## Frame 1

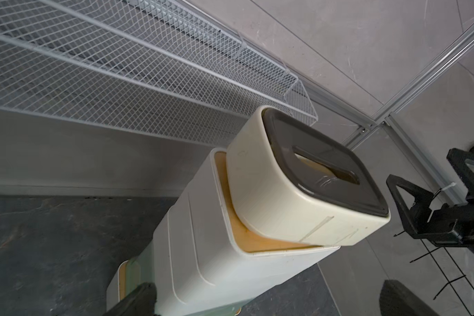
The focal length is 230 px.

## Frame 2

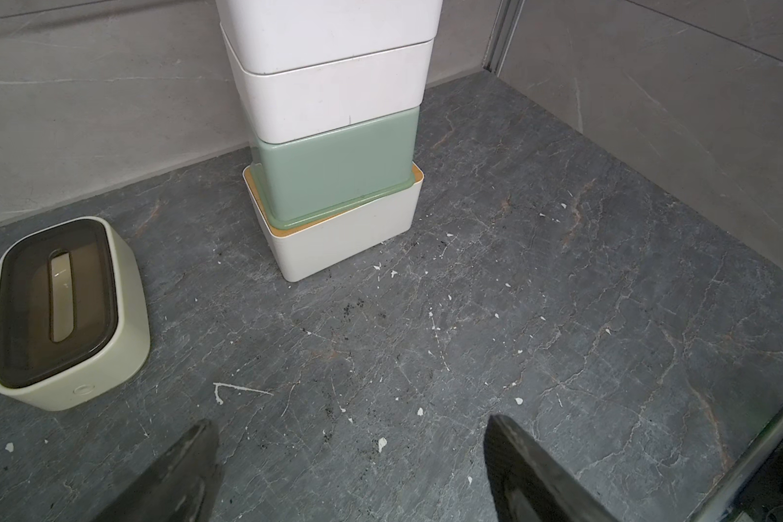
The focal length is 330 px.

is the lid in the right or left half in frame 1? right
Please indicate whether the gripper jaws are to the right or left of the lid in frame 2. right
